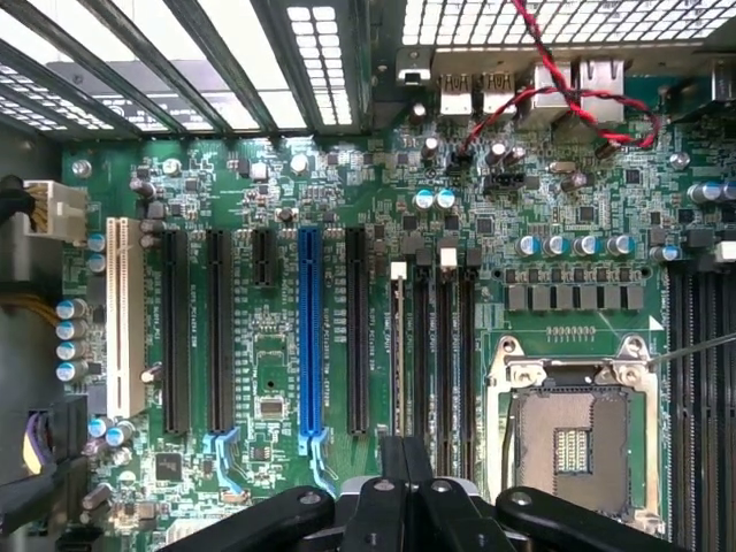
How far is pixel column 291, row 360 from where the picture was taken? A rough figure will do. Its depth is about 0.21m.
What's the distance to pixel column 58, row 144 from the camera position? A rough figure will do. Around 0.21m.
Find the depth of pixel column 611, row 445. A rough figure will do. Close to 0.20m.
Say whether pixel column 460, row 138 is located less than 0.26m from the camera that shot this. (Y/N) Y.
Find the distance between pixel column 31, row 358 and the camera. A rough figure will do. I'd estimate 0.19m.
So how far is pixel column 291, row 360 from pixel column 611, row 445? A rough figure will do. ~0.15m
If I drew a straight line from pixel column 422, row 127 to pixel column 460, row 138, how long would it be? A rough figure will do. Around 0.02m, point to point.
